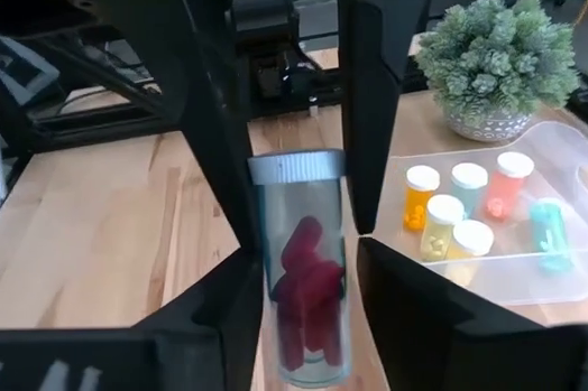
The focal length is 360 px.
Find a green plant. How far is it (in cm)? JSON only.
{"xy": [494, 58], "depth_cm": 33.8}
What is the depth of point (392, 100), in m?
0.088
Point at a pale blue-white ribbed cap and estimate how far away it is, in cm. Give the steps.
Location: (302, 166)
Endpoints: (251, 170), (344, 162)
Apparent size = √((344 - 251)² + (170 - 162)²) = 93 px
Physical size ≈ 2.3 cm
Depth = focal length × physical size / apparent size = 360 × 2.3 / 93 = 8.9 cm
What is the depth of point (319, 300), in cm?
9.2
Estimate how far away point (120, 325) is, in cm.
31.1
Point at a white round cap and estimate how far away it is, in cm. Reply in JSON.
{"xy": [471, 232], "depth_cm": 26.3}
